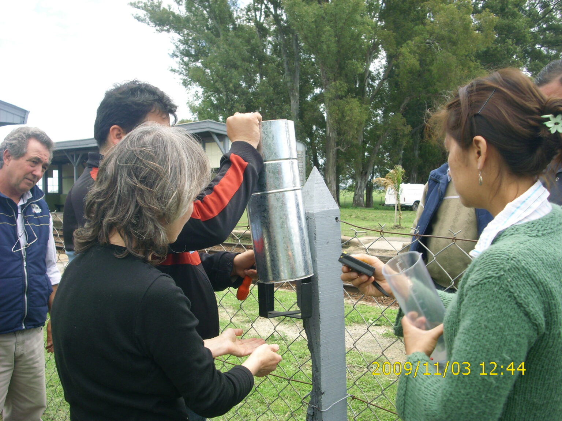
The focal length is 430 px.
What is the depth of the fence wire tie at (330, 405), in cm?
153.7
